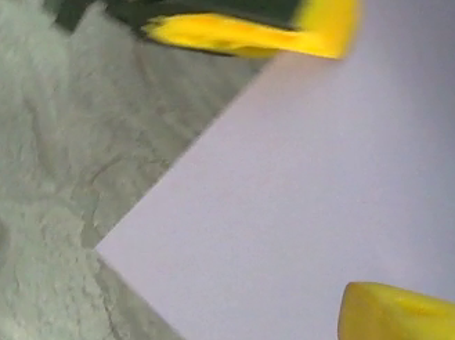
find the forward offset of the paper seen at (x=412, y=163) from the fingertips along the gripper's axis
Give it in cm. A rough figure will do.
Answer: approximately 8 cm
Could you tell me how far to the left or right the paper seen at (x=412, y=163) is from the fingers? Give it in cm. A rough figure will do.
Answer: 8 cm to the right
